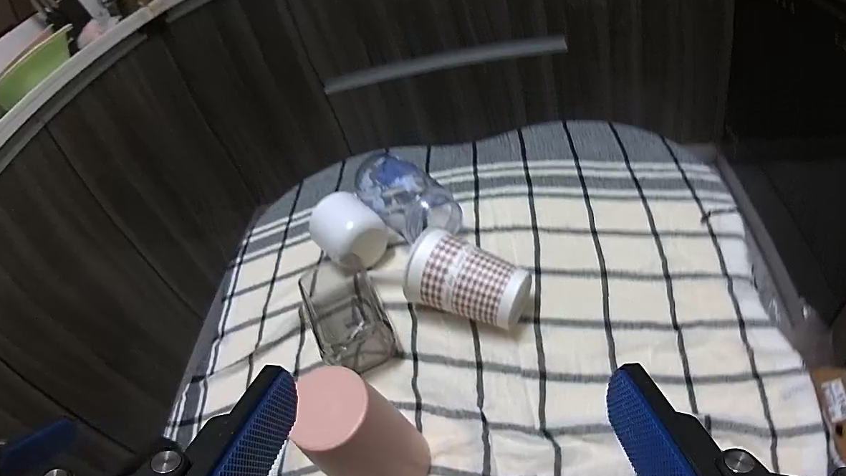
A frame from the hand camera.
- If you crop this photo from the top edge downward, is the paper cup @ [450, 273] the last of the two to be cut away, compared with the pink cup @ [347, 429]?
- no
- If you set aside whichever of the paper cup @ [450, 273] and the pink cup @ [347, 429] is farther from the camera, is the paper cup @ [450, 273] what remains?
- no
